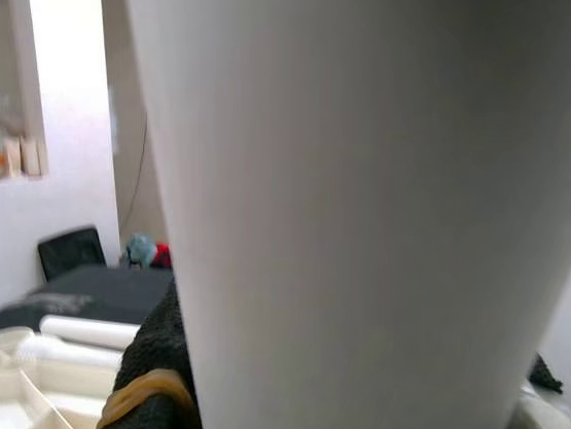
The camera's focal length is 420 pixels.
> Taking depth into account, what's the distance between the surface at column 12, row 415 and the surface at column 62, row 342? (in mm)
About 99 millimeters.
> Need the closer of the surface at column 237, row 395 and the surface at column 3, row 384 to the camera.
The surface at column 237, row 395.
> How much more depth does the surface at column 62, row 342 have than the surface at column 402, row 151? (in mm)
About 457 millimeters.
> What's the distance to the surface at column 42, row 356 from the camera position? (in mm)
About 475 millimeters.
